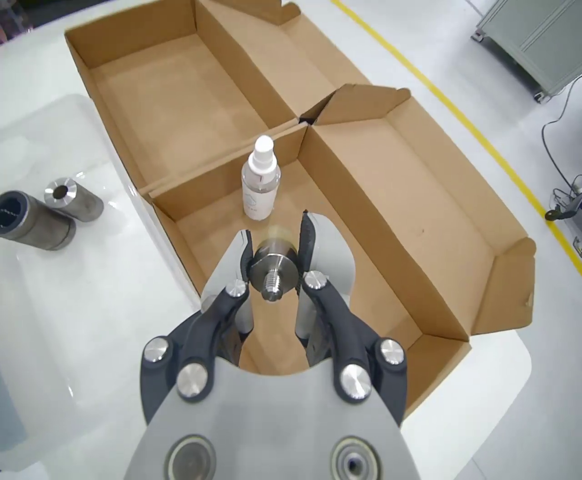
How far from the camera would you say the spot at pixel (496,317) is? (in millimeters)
226 mm from the camera.

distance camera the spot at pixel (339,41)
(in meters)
Close to 1.451 m.

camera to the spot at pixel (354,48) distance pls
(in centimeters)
I'd say 145.2 cm.

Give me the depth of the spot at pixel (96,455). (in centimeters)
The camera is 20.6 cm from the spot at pixel (96,455).

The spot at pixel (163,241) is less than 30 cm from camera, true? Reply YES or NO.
YES

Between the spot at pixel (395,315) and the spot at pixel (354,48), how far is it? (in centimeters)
They're about 185.9 cm apart.

